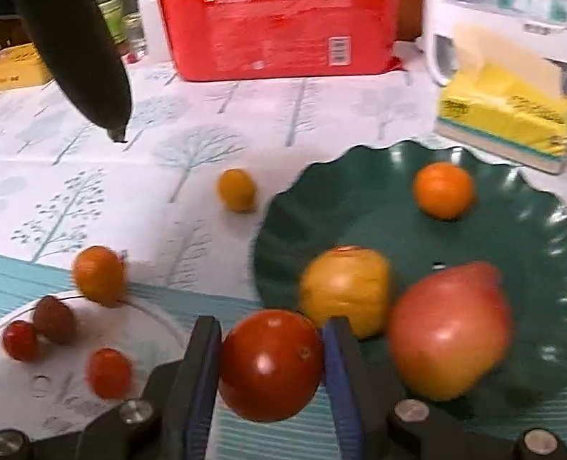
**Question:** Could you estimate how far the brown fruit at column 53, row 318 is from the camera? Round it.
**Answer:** The brown fruit at column 53, row 318 sits about 25 cm away.

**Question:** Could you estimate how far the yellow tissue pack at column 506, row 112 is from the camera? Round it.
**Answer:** The yellow tissue pack at column 506, row 112 sits about 35 cm away.

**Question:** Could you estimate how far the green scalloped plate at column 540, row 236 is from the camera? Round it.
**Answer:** The green scalloped plate at column 540, row 236 sits about 29 cm away.

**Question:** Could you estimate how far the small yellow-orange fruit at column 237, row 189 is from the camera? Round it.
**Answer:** The small yellow-orange fruit at column 237, row 189 sits about 33 cm away.

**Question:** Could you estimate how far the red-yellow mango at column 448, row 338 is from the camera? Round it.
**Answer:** The red-yellow mango at column 448, row 338 sits about 19 cm away.

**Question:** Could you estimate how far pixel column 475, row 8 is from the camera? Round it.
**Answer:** Pixel column 475, row 8 sits about 39 cm away.

